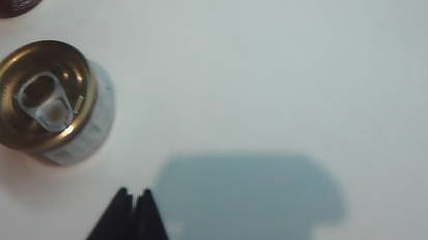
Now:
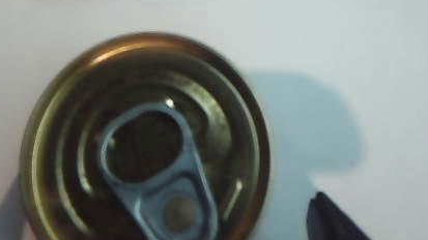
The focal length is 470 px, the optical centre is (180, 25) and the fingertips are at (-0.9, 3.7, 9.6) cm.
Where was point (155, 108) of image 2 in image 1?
[42, 74]
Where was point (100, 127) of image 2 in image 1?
[18, 88]
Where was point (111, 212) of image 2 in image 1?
[26, 121]
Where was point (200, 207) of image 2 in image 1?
[65, 109]
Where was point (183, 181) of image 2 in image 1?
[57, 101]
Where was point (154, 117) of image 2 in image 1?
[42, 78]
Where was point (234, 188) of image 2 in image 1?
[79, 99]
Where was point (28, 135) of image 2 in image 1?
out of view
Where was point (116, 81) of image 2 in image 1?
[24, 67]
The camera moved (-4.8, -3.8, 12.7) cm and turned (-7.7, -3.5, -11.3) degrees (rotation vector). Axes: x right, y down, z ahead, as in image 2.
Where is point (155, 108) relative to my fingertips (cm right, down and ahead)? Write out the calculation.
In image 1: (42, 74)
Lens distortion: small
With the camera's turn undone = (42, 74) rotated by (7.7, 3.5, 11.3) degrees = (72, -14)
Disparity in y = -14 - 108 = -122 px
Pixels from centre = -14 - 25 = -39 px
Depth = (focal length * move down - pixels from centre * move ahead) / disparity = (470 * (-3.8) - (-39) * 12.7) / (-122) = (-1786 - (-495.3)) / (-122) = -1290.7 / (-122) = 10.6 cm
Right of the camera = (x - centre x) * depth / focal length = (155 - 180) * 10.6 / 470 = -0.6 cm
Down from the camera = (y - centre y) * depth / focal length = (108 - 25) * 10.6 / 470 = 1.9 cm
Offset = (right, down, depth) - fingertips = (-0.6, 1.9, 10.6) - (-0.9, 3.7, 9.6) = (0.3, -1.8, 1.0) cm
Between the fingers? no
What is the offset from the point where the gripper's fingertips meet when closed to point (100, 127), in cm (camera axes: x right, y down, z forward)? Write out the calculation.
In image 1: (18, 88)
Lens distortion: small
With the camera's turn undone = (18, 88) rotated by (7.7, 3.5, 11.3) degrees = (47, -5)
Disparity in y = -5 - 127 = -132 px
Pixels from centre = -5 - 25 = -30 px
Depth = (focal length * move down - pixels from centre * move ahead) / disparity = (470 * (-3.8) - (-30) * 12.7) / (-132) = (-1786 - (-381)) / (-132) = -1405 / (-132) = 10.6 cm
Right of the camera = (x - centre x) * depth / focal length = (100 - 180) * 10.6 / 470 = -1.8 cm
Down from the camera = (y - centre y) * depth / focal length = (127 - 25) * 10.6 / 470 = 2.3 cm
Offset = (right, down, depth) - fingertips = (-1.8, 2.3, 10.6) - (-0.9, 3.7, 9.6) = (-0.9, -1.4, 1.0) cm
Between the fingers? no
